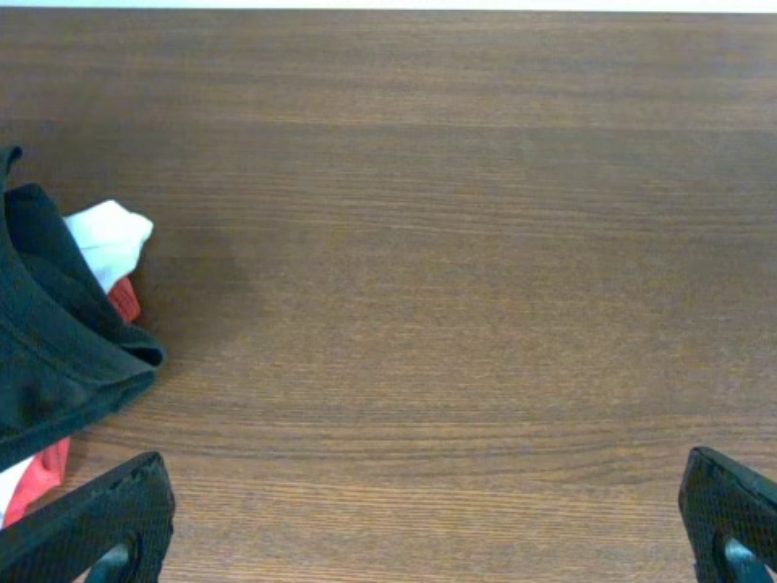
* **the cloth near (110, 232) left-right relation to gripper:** Left.
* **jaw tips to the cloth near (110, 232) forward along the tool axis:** 27 centimetres.
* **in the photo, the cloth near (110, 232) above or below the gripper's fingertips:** Above.
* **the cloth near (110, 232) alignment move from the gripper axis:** Left 22 centimetres, down 5 centimetres.
